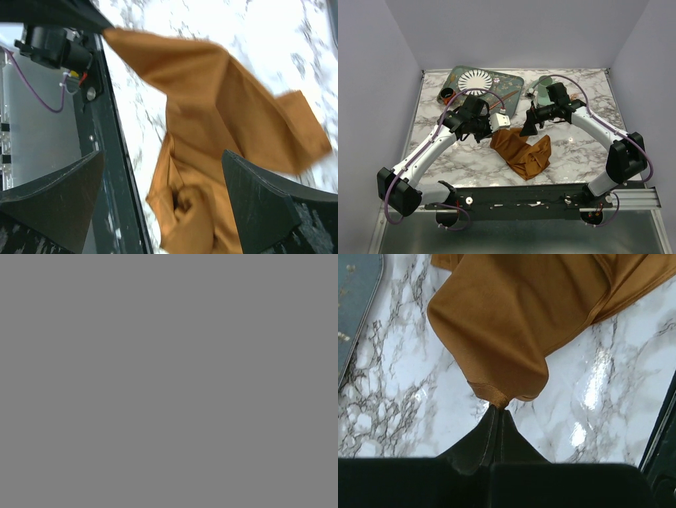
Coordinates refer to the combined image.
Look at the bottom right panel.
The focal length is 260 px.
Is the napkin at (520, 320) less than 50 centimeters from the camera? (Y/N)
Y.
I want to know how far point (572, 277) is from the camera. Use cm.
26.7 centimeters.
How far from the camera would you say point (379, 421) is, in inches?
13.7 inches.
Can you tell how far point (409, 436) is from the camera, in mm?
347 millimeters.
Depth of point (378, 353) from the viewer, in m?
0.327 meters.
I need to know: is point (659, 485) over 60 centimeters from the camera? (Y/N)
N.
